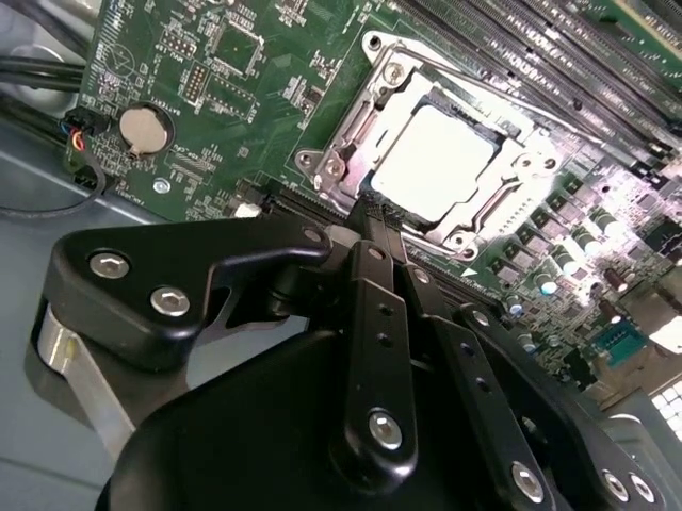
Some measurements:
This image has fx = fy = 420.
### Length of the straight line joining the green circuit-patterned motherboard near column 214, row 96 and the silvery-white square metal cpu near column 436, row 162? No need to be exact. Use a full sentence.
The distance from the green circuit-patterned motherboard near column 214, row 96 to the silvery-white square metal cpu near column 436, row 162 is 10 centimeters.

### Distance of the point at column 312, row 294 from the lens? No need to be exact. Use a full sentence.
In this image, the depth of the point at column 312, row 294 is roughly 11 centimeters.

### How far into the scene is the point at column 167, row 286, counting from the camera? No need to be exact. Use a full sentence.
From where the picture was taken, the point at column 167, row 286 is about 7 centimeters away.

### need distance the point at column 575, row 264 to the point at column 279, row 88
No need to be exact. Use a full sentence.
As the crow flies, the point at column 575, row 264 to the point at column 279, row 88 is 16 centimeters.

### For this image, determine the depth of the green circuit-patterned motherboard near column 214, row 96. No need to be exact. Use a full sentence.
Along the camera's viewing axis, the green circuit-patterned motherboard near column 214, row 96 is 18 centimeters out.

### distance from the point at column 584, row 32 to the point at column 312, row 294? No need to be exact. Use a full sentence.
The real-world distance between the point at column 584, row 32 and the point at column 312, row 294 is approximately 14 centimeters.

